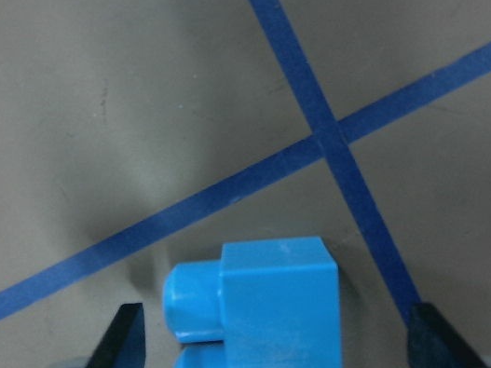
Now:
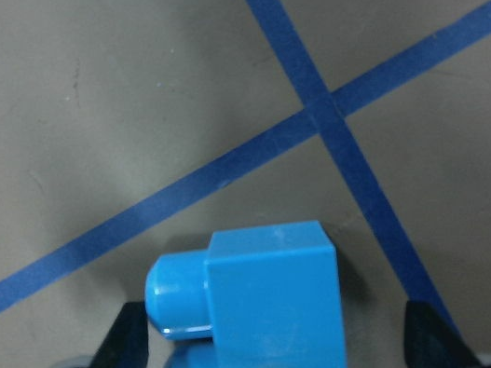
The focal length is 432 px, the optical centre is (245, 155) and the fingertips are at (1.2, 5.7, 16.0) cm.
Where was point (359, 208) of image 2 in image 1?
[357, 226]
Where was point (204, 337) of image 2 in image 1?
[215, 341]
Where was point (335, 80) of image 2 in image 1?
[342, 110]
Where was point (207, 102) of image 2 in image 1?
[224, 125]
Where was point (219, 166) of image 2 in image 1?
[232, 183]
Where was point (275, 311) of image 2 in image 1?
[281, 320]
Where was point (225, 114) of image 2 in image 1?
[240, 136]
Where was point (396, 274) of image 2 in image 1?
[387, 287]
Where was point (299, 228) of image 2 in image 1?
[303, 244]
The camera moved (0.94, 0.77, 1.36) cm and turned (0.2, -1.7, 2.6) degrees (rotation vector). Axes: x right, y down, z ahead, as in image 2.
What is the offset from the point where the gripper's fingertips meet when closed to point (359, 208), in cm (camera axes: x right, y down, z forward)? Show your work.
In image 1: (357, 226)
Lens distortion: small
With the camera's turn undone = (357, 226) rotated by (-0.2, 1.7, -2.6) degrees = (374, 223)
Disparity in x = 374 - 359 = 15 px
Pixels from centre = 374 - 245 = 129 px
Depth = (focal length * move right - pixels from centre * move ahead) / disparity = (432 * 0.94 - 129 * 1.36) / 15 = (406.08 - 175.44) / 15 = 230.64 / 15 = 15.4 cm
Right of the camera = (x - centre x) * depth / focal length = (359 - 245) * 15.4 / 432 = 4.1 cm
Down from the camera = (y - centre y) * depth / focal length = (208 - 155) * 15.4 / 432 = 1.9 cm
Offset = (right, down, depth) - fingertips = (4.1, 1.9, 15.4) - (1.2, 5.7, 16.0) = (2.9, -3.8, -0.6) cm
Would the fingertips close on that exact spot? no
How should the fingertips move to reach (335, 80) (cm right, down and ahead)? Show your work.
In image 1: (342, 110)
Lens distortion: small
With the camera's turn undone = (342, 110) rotated by (-0.2, 1.7, -2.6) degrees = (353, 107)
Disparity in y = 107 - 80 = 27 px
Pixels from centre = 107 - 155 = -48 px
Depth = (focal length * move down - pixels from centre * move ahead) / disparity = (432 * 0.77 - (-48) * 1.36) / 27 = (332.64 - (-65.28)) / 27 = 397.92 / 27 = 14.7 cm
Right of the camera = (x - centre x) * depth / focal length = (335 - 245) * 14.7 / 432 = 3.1 cm
Down from the camera = (y - centre y) * depth / focal length = (80 - 155) * 14.7 / 432 = -2.6 cm
Offset = (right, down, depth) - fingertips = (3.1, -2.6, 14.7) - (1.2, 5.7, 16.0) = (1.9, -8.3, -1.3) cm
Would the fingertips close on that exact spot? no
